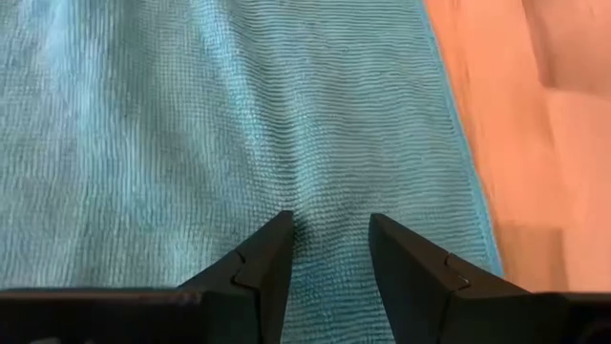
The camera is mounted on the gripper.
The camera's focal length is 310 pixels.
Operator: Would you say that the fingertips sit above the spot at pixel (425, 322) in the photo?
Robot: yes
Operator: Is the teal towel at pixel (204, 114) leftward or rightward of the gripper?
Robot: left
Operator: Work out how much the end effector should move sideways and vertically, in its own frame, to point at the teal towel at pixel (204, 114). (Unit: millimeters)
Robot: left 50 millimeters, up 37 millimeters
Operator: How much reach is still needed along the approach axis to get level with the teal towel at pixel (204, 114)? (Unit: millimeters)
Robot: approximately 22 millimeters
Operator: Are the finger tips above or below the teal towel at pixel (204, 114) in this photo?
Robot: below
